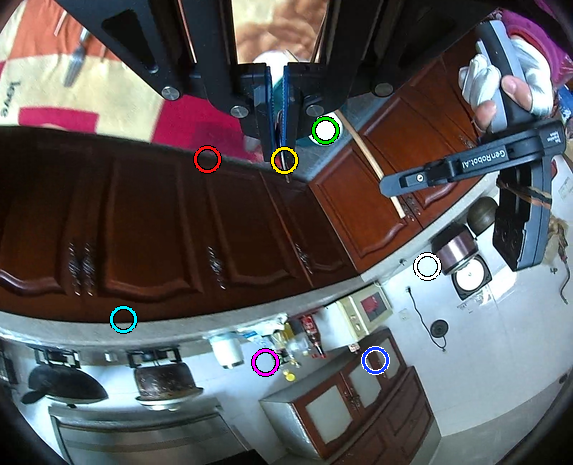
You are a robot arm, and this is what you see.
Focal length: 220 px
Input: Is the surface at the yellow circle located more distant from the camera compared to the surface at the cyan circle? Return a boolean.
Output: False
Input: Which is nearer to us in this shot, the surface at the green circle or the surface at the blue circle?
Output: The surface at the green circle
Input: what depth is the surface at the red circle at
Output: 99.0 centimetres
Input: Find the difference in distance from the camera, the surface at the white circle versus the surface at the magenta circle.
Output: 24.0 centimetres
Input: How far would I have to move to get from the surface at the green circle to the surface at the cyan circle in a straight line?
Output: 59.3 centimetres
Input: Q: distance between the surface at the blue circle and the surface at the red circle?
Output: 158.0 centimetres
